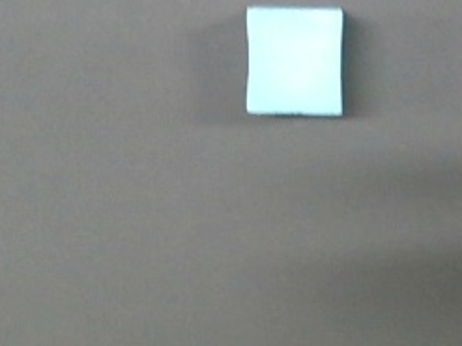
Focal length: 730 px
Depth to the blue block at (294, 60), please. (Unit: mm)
about 446 millimeters
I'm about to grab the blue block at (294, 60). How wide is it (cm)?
about 5.9 centimeters
